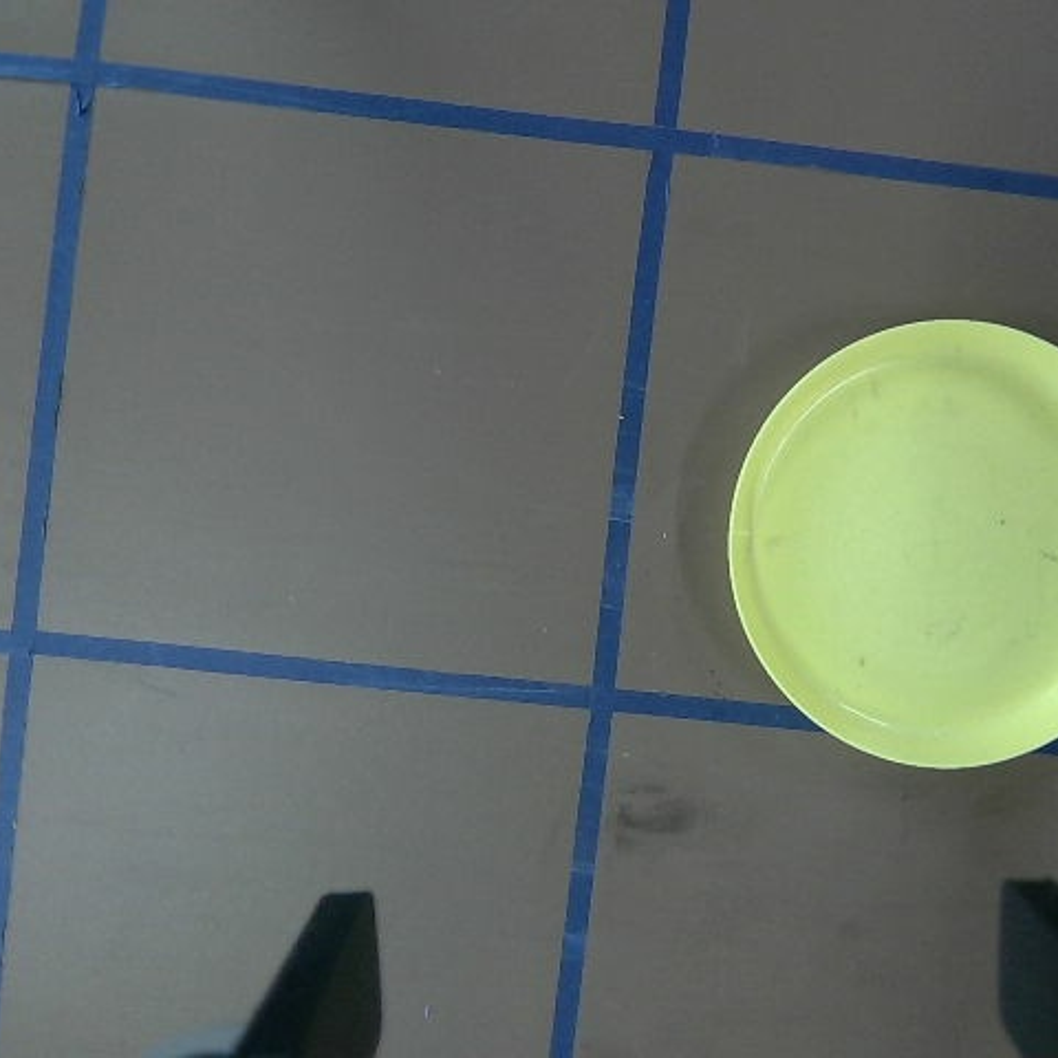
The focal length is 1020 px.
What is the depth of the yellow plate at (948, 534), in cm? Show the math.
Physical span: about 18.5 cm
Edges: (948, 320), (948, 765)
Apparent span = 765 - 320 = 445 px
Depth = focal length * physical span / apparent span = 1020 * 18.5 / 445 = 42.4 cm
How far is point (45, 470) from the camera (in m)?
0.421
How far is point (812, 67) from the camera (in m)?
0.428
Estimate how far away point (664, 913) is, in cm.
43.6
